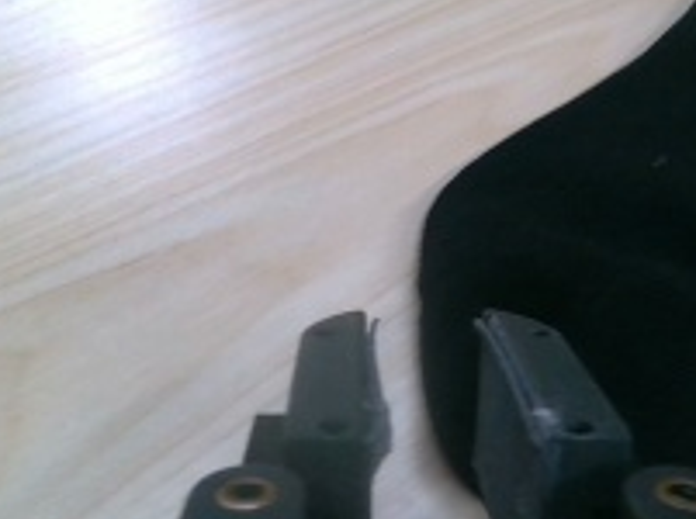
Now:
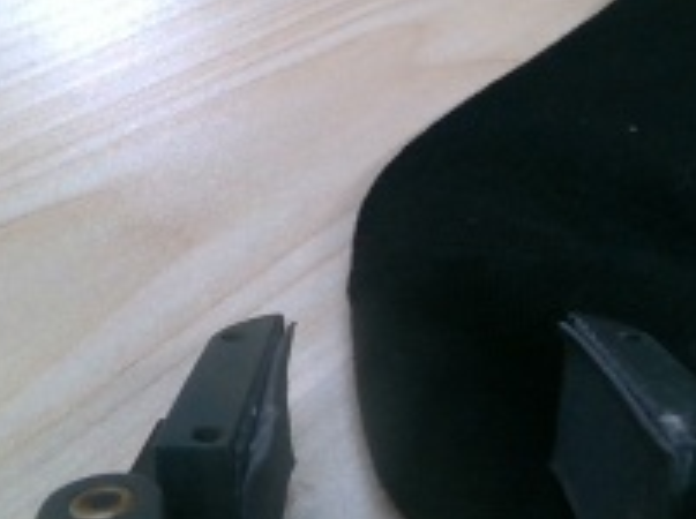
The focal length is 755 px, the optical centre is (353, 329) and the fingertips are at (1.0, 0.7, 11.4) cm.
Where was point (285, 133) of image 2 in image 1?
[376, 186]
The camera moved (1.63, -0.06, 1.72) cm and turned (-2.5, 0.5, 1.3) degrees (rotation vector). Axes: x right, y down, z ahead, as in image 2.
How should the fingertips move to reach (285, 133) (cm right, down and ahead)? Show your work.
Same point in image 1: (376, 186)
Lens distortion: small
Without the rotation = (376, 186) rotated by (2.5, -0.5, -1.3) degrees = (366, 151)
Parallax in x = 366 − 285 = 81 px
Pixels from centre = 366 − 353 = 13 px
Depth = (focal length × move right − pixels from centre × move ahead) ÷ parallax = (755 × 1.63 − 13 × 1.72) ÷ 81 = (1230.65 − 22.36) ÷ 81 = 1208.29 ÷ 81 = 14.9 cm
Right of the camera = (x − centre x) × depth ÷ focal length = (285 − 353) × 14.9 ÷ 755 = -1.3 cm
Down from the camera = (y − centre y) × depth ÷ focal length = (133 − 329) × 14.9 ÷ 755 = -3.9 cm
From the fingertips = (right, down, depth) − fingertips = (-1.3, -3.9, 14.9) − (1.0, 0.7, 11.4) = (-2.3, -4.6, 3.5) cm
Is that point where the fingertips would close? no
